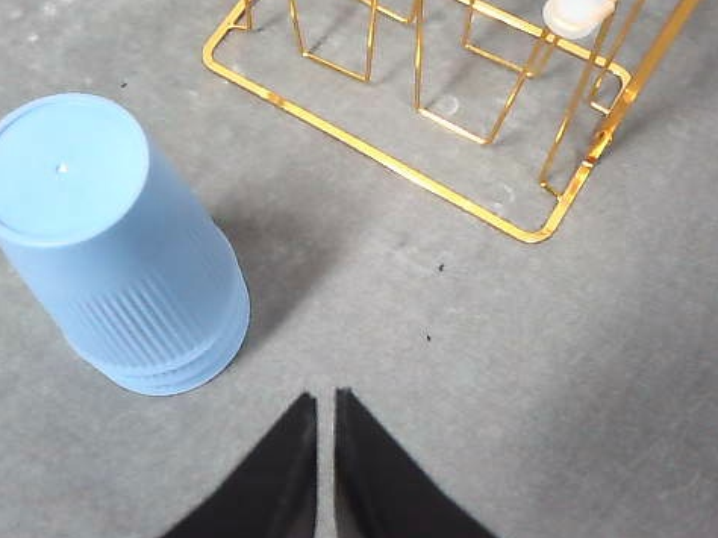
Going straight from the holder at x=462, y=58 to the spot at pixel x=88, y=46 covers 0.23 metres.
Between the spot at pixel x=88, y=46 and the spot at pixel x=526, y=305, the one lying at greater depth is the spot at pixel x=88, y=46.
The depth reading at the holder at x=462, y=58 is 0.41 metres.
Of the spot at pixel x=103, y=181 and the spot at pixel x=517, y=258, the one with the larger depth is the spot at pixel x=517, y=258.
